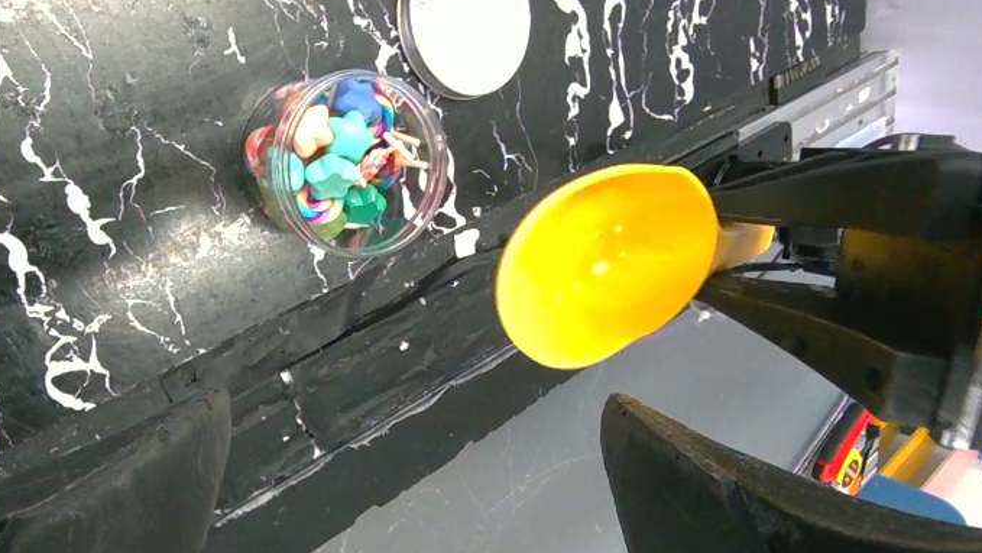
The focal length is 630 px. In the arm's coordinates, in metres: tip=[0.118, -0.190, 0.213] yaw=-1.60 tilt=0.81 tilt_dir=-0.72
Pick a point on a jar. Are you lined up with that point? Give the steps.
Jar: pixel (346, 158)
Spot straight below the gripper: (193, 273)
Error right in the image ≈ 0.060 m
Error up in the image ≈ 0.055 m
Image right, in the arm's axes = (cos(yaw), sin(yaw)) = (cos(-1.60), sin(-1.60)) = (-0.029, -1.000)
Image up, in the arm's axes = (-sin(yaw), cos(yaw)) = (1.000, -0.029)
Move = error right × image right + error up × image up = 0.060 × (-0.029, -1.000) + 0.055 × (1.000, -0.029) = (0.053, -0.062) m
Target = tip + move = (0.118, -0.190) + (0.053, -0.062) = (0.171, -0.252) m
Distance to move = √(0.053² + (-0.062)²) = 0.082 m
Lined up (within 0.02 m)? 0.082 ≥ 0.02, so no
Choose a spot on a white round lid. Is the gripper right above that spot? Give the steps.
White round lid: pixel (466, 13)
Spot straight below the gripper: (193, 273)
Error right in the image ≈ 0.155 m
Error up in the image ≈ 0.132 m
Image right, in the arm's axes = (cos(yaw), sin(yaw)) = (cos(-1.60), sin(-1.60)) = (-0.029, -1.000)
Image up, in the arm's axes = (-sin(yaw), cos(yaw)) = (1.000, -0.029)
Move = error right × image right + error up × image up = 0.155 × (-0.029, -1.000) + 0.132 × (1.000, -0.029) = (0.128, -0.159) m
Target = tip + move = (0.118, -0.190) + (0.128, -0.159) = (0.246, -0.349) m
Distance to move = √(0.128² + (-0.159)²) = 0.204 m
Lined up (within 0.02 m)? 0.204 ≥ 0.02, so no
